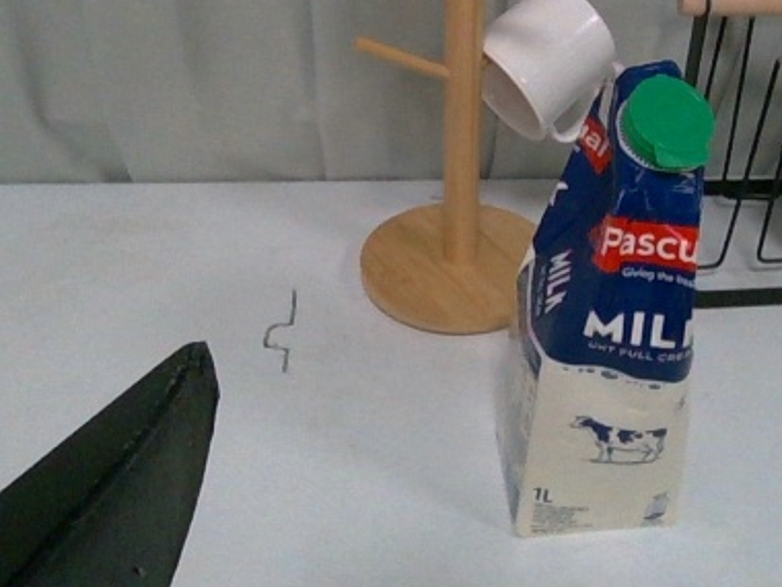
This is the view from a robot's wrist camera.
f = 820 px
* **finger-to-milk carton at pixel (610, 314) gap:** 19.4 cm.
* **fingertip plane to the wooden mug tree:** 34.1 cm.
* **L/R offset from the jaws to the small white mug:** Right: 3.8 cm.
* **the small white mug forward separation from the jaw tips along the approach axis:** 34.9 cm.
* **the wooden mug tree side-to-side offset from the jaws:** Left: 1.0 cm.
